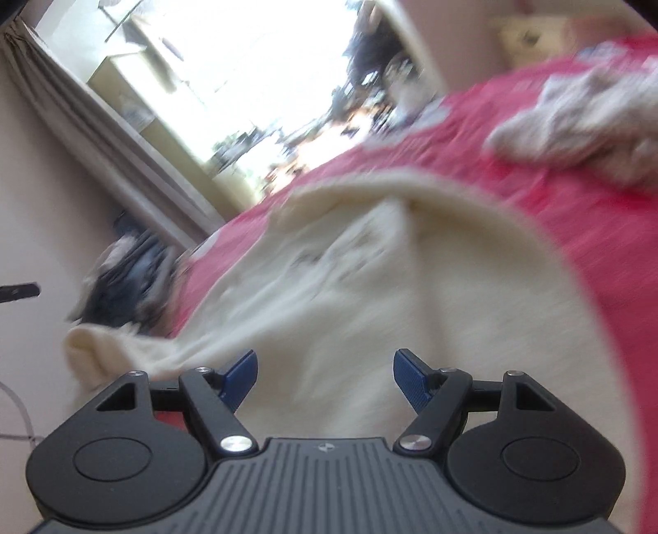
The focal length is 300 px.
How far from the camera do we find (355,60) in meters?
1.560

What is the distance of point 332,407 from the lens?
0.244 meters

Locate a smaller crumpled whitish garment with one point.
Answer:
[575, 131]

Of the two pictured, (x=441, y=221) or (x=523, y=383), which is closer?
(x=523, y=383)

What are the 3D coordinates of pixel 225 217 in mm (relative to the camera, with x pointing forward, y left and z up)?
(2015, 694, 452)

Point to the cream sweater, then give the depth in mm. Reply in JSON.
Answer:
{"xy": [370, 287], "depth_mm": 273}

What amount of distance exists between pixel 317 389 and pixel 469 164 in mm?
357

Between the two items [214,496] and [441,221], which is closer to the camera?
[214,496]

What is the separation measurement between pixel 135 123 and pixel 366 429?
211.2cm

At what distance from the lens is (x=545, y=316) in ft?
0.605

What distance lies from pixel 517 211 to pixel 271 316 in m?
0.311

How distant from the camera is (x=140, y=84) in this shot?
1.441 metres

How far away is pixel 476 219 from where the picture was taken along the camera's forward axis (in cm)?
27.5

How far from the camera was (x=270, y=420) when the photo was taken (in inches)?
10.72

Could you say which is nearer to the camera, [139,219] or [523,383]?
[523,383]

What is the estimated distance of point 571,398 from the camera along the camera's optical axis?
5.49 inches

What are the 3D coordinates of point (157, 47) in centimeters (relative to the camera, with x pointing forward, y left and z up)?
(158.5, 132.5, 185.1)

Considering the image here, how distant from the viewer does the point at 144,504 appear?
3.6cm

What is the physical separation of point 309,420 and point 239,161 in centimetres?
225.5
